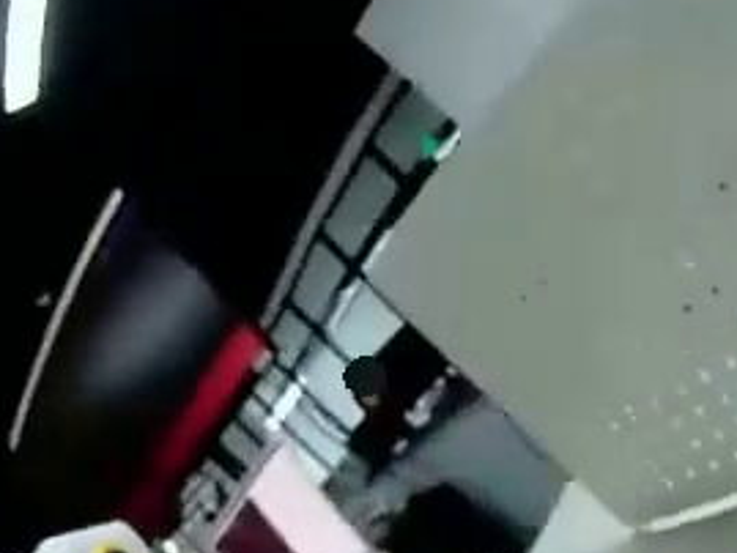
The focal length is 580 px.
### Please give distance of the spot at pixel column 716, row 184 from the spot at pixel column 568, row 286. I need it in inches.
5.4 inches

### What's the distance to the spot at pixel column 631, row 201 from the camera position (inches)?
13.5 inches

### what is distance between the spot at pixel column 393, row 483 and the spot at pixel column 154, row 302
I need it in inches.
91.1 inches

